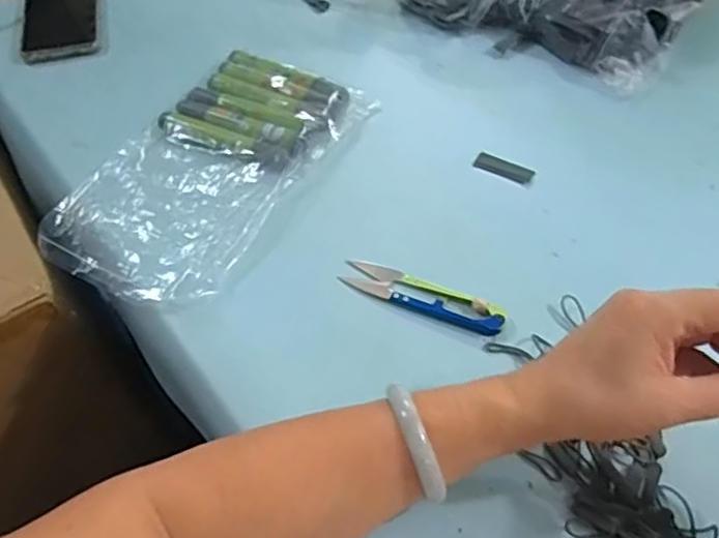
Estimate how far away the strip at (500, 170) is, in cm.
52.1
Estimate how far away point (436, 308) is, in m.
0.44
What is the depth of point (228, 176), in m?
0.51
